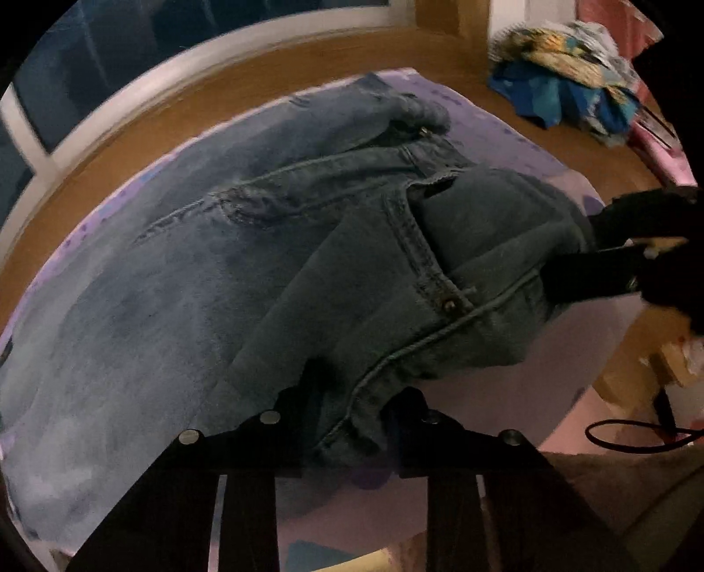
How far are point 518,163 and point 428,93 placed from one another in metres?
0.18

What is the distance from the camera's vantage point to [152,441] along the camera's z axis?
118 mm

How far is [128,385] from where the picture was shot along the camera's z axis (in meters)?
0.13

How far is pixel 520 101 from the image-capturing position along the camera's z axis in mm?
308

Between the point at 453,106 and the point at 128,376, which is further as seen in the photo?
the point at 453,106

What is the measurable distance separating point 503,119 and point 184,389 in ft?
1.66

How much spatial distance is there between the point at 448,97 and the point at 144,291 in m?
0.46

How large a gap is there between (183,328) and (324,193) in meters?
0.13

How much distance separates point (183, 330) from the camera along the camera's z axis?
14.5 cm

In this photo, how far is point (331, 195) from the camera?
0.564 feet

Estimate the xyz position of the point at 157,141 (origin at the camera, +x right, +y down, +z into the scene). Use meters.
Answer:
(-0.283, -0.226, 0.272)

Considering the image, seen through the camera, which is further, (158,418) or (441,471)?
(158,418)

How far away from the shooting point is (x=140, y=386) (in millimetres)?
131

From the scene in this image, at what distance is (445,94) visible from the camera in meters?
0.32

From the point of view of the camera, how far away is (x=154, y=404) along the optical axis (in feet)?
0.42

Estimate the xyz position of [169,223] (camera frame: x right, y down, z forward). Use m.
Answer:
(-0.149, -0.059, 0.181)

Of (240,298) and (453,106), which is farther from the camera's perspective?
(453,106)
